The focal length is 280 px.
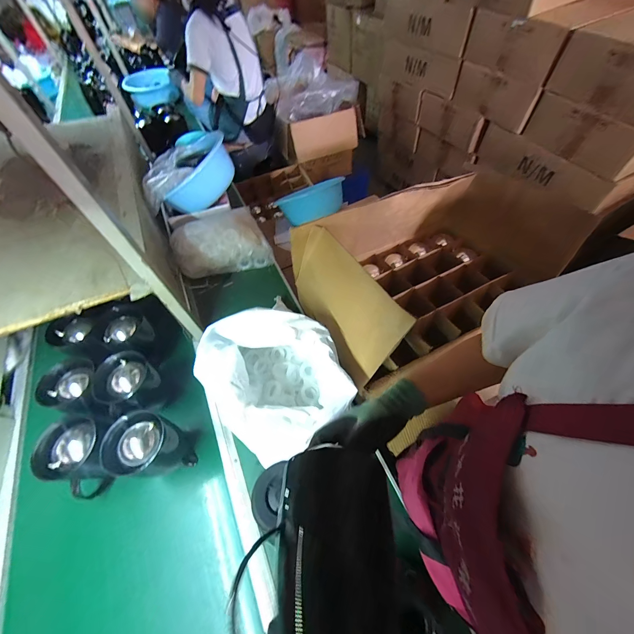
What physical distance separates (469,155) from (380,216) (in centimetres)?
123.4

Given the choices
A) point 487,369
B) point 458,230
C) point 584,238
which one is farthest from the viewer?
point 458,230

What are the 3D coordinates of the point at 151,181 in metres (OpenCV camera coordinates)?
(-0.613, -0.502, 1.023)

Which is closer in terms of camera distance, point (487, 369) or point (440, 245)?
point (487, 369)

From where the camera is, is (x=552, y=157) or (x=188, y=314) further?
(x=552, y=157)

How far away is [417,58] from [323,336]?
1.898m

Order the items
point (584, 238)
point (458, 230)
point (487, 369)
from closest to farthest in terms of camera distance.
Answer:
point (487, 369) < point (584, 238) < point (458, 230)

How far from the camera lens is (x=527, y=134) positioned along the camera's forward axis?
1.340 meters

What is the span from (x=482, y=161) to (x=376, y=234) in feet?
3.827

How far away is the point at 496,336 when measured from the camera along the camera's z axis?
37.8cm

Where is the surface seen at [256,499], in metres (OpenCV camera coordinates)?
(-0.115, 0.345, 0.523)

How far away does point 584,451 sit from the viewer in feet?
0.667

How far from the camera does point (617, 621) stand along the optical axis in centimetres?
15.8

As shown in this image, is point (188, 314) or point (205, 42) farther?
point (205, 42)

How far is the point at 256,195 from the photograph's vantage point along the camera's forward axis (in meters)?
1.819

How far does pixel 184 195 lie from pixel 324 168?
4.169ft

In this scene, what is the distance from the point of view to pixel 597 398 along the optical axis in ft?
0.678

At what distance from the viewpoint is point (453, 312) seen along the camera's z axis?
83.5cm

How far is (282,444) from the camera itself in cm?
57.8

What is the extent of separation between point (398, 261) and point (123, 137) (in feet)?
4.382

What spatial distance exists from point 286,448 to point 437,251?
832 millimetres

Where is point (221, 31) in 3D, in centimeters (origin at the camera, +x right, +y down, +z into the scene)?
(-47.6, -142.7, 138.3)

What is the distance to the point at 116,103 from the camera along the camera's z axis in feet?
4.177
